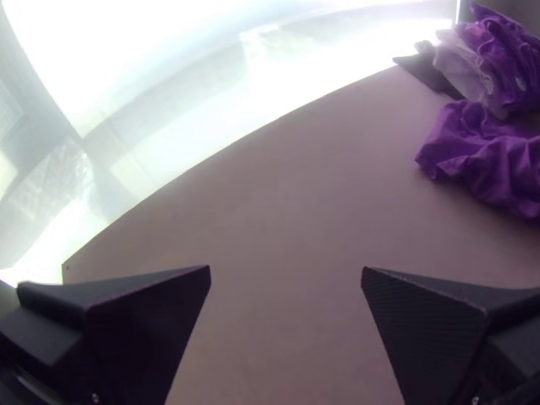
How far back from the lens is point (x=433, y=106)? Write numbers in words.
Four hundred twenty-six millimetres
Check whether point (x=212, y=371) lies at a greater depth than point (x=213, y=262). (Y/N)
N
Find the distance between point (x=265, y=361) and point (x=212, y=371). Write numbers in words.
Seventy millimetres
From where this photo was taken, how far away is point (x=168, y=283)? Write numbers in words.
Seventy-six millimetres
Given point (x=146, y=238) and point (x=360, y=224), return the one farther from the camera.
Point (x=146, y=238)
At what distance from the camera does point (x=265, y=361) appear? Write numbers in words.
Two hundred sixty millimetres
